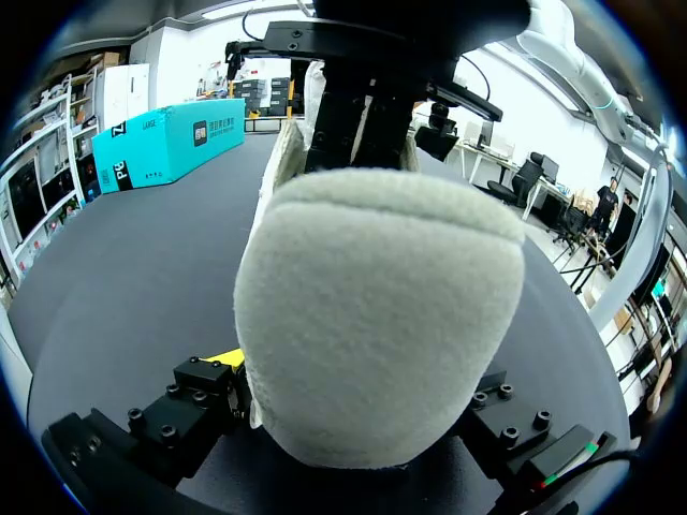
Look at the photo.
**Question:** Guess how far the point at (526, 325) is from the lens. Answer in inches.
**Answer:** The depth of the point at (526, 325) is 6.3 inches.

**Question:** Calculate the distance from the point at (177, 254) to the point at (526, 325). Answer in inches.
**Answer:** The vector from the point at (177, 254) to the point at (526, 325) has a length of 13.8 inches.

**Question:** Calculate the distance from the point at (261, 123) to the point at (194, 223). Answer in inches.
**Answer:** The direct distance between the point at (261, 123) and the point at (194, 223) works out to 123.2 inches.

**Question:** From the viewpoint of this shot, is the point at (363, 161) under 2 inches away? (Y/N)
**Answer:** N

